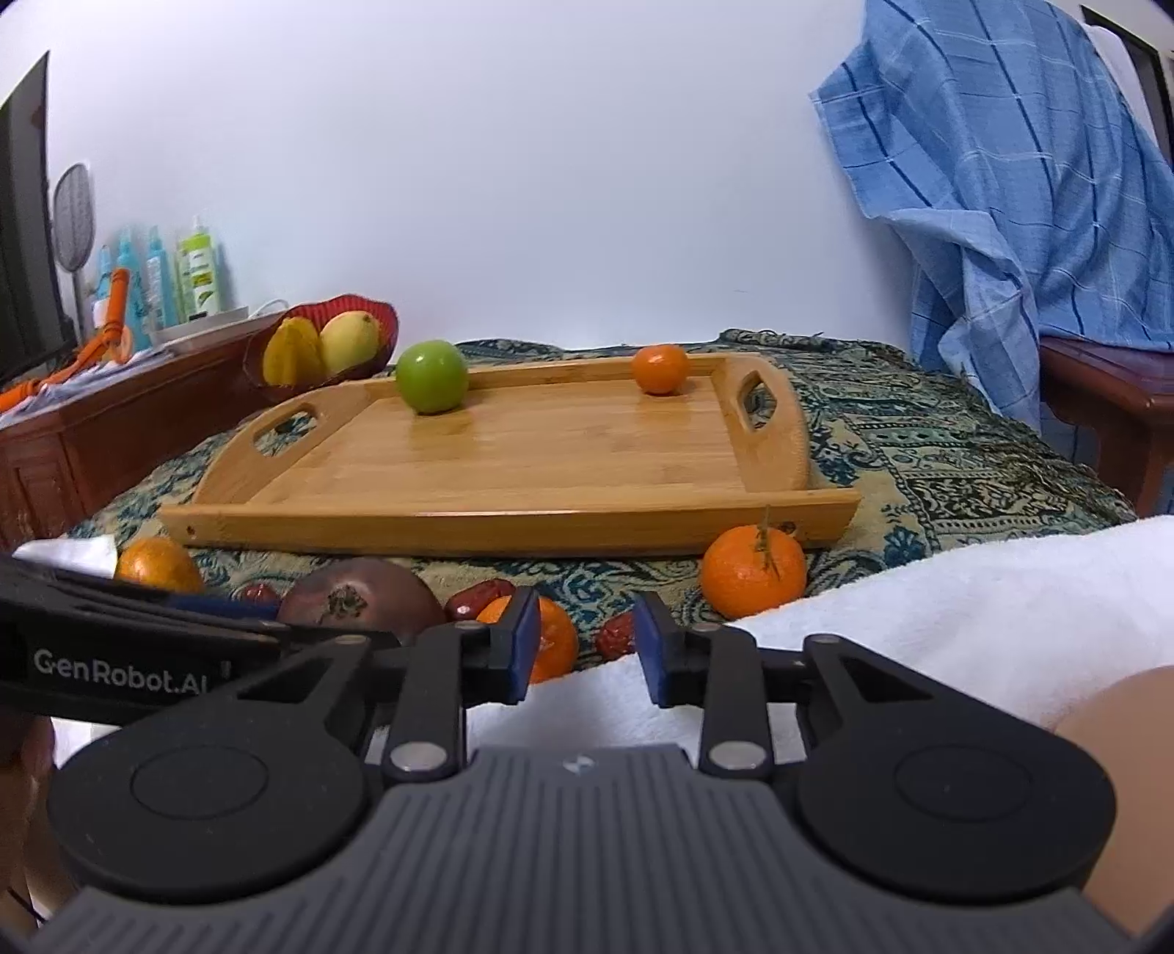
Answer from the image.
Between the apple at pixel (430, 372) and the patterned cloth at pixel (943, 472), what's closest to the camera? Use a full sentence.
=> Between the patterned cloth at pixel (943, 472) and the apple at pixel (430, 372), the nearer to the camera turns out to be the patterned cloth.
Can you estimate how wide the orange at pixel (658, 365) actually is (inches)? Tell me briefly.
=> For the orange at pixel (658, 365), the width is 1.6 inches.
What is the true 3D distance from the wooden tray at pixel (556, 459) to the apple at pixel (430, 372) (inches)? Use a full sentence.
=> The actual distance between the wooden tray at pixel (556, 459) and the apple at pixel (430, 372) is close to 5.9 inches.
